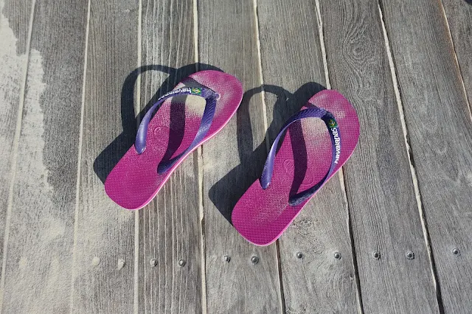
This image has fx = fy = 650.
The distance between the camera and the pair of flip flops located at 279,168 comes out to 37.1 inches.
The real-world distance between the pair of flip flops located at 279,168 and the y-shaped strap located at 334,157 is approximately 3.3 inches.
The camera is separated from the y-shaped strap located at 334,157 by 35.6 inches.
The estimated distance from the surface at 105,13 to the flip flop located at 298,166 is 16.0 inches.
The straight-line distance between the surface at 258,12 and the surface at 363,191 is 13.3 inches.
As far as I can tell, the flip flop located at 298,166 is 37.0 inches from the camera.
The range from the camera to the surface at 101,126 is 38.6 inches.
